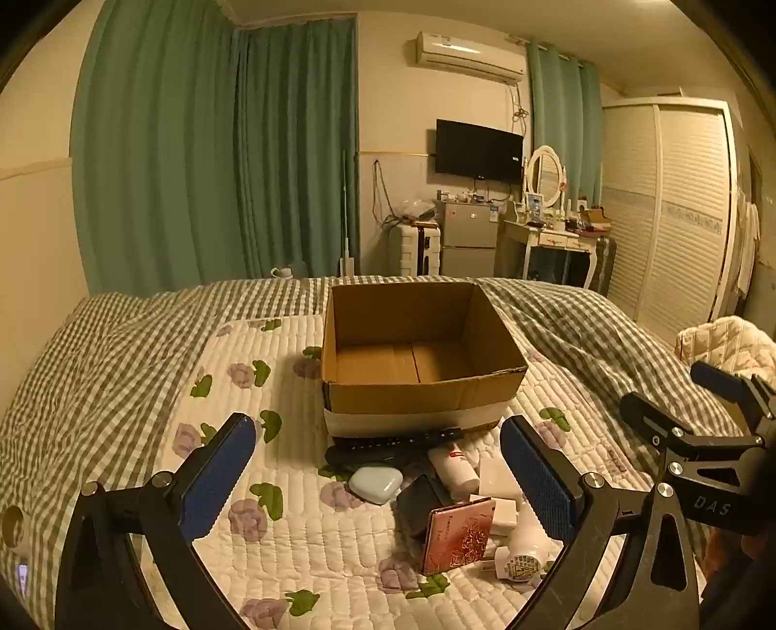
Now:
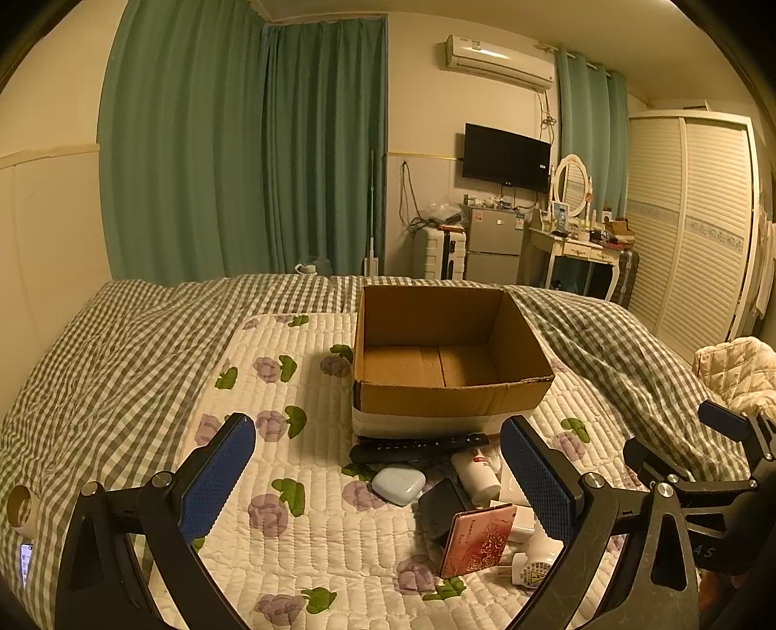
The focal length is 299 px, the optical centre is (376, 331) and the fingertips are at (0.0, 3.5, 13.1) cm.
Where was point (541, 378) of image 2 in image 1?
[514, 369]
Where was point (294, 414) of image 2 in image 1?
[269, 418]
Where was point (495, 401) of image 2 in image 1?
[467, 394]
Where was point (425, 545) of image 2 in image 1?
[406, 543]
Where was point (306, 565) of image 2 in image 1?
[288, 568]
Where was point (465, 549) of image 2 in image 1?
[445, 545]
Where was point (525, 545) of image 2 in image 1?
[508, 538]
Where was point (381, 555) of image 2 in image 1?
[362, 554]
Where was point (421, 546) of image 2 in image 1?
[402, 544]
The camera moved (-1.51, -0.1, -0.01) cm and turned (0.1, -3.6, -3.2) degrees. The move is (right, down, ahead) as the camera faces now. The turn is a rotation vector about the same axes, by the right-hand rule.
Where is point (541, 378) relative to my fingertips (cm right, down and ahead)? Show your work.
Match in image 1: (514, 369)
Lens distortion: too large to triangulate
Depth by eye ≈ 28.2 cm
Right of the camera ≈ 17.7 cm
Down from the camera ≈ 5.0 cm
From the fingertips = (right, down, depth) − fingertips = (17.7, 5.0, 28.2) − (0.0, 3.5, 13.1) = (17.7, 1.5, 15.1) cm
Between the fingers? no
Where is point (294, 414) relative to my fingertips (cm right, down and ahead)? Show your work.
Match in image 1: (269, 418)
Lens distortion: small
Without the rotation = (269, 418) rotated by (-0.1, 3.6, 3.2) degrees = (285, 411)
Shift in x = 285 − 294 = -9 px, too small to triangulate
Depth by eye ≈ 35.8 cm
Right of the camera ≈ -10.4 cm
Down from the camera ≈ 10.5 cm
From the fingertips = (right, down, depth) − fingertips = (-10.4, 10.5, 35.8) − (0.0, 3.5, 13.1) = (-10.4, 7.0, 22.7) cm
Between the fingers? no
